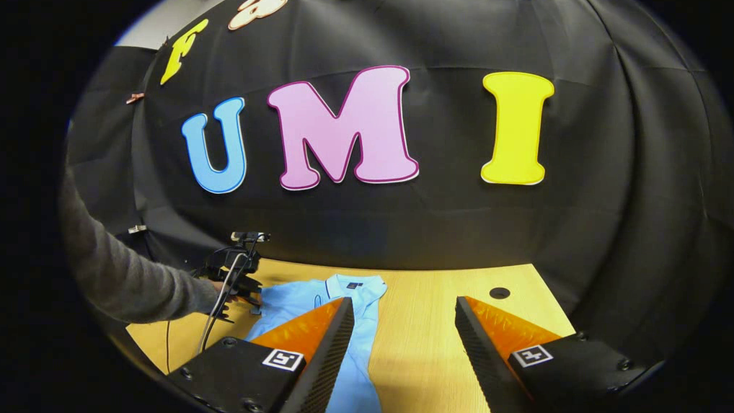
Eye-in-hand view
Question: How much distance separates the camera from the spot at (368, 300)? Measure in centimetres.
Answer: 54.7 centimetres

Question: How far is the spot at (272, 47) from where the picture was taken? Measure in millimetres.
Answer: 446 millimetres

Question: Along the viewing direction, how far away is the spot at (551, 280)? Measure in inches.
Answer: 20.8 inches

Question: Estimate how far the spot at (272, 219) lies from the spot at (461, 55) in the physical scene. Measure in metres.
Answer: 0.718 metres

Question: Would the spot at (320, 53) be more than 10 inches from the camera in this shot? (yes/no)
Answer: yes

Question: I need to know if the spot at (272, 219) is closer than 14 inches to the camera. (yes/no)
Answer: no

